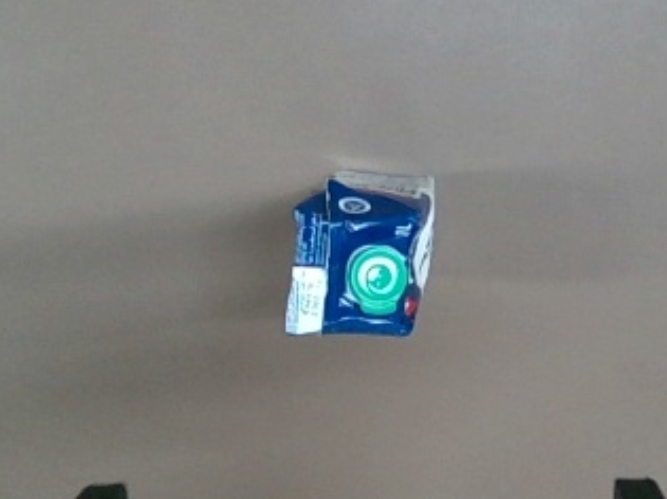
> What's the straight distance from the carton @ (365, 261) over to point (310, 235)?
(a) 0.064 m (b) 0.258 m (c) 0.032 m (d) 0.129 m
(c)
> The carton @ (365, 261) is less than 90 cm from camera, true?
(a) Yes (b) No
(a)
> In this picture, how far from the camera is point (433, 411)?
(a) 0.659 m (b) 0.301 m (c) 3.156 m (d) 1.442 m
(a)
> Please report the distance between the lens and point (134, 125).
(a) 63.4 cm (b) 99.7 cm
(a)
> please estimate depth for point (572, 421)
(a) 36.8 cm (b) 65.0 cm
(b)
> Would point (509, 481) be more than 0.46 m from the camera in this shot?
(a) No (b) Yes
(b)
